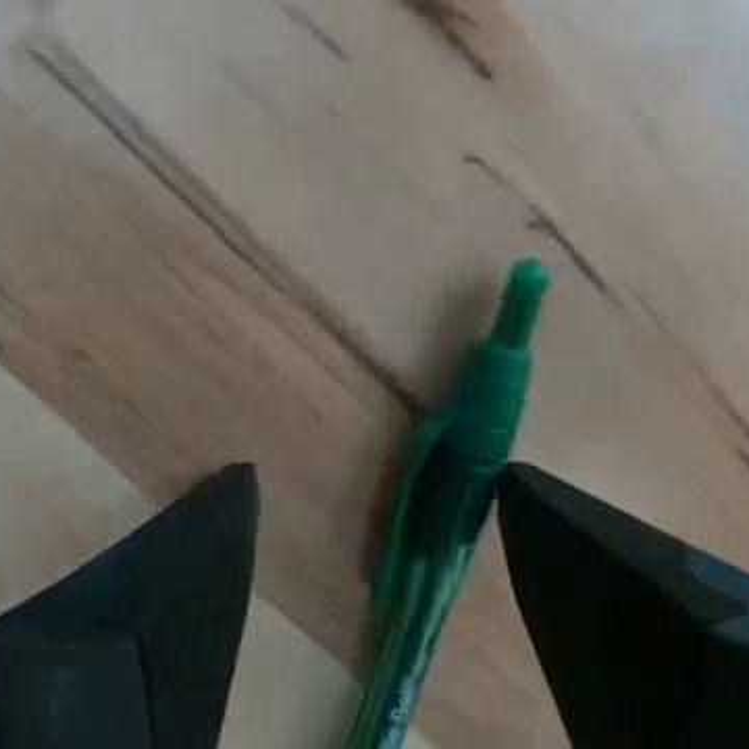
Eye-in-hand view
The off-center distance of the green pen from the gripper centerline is 1.1 centimetres to the right.
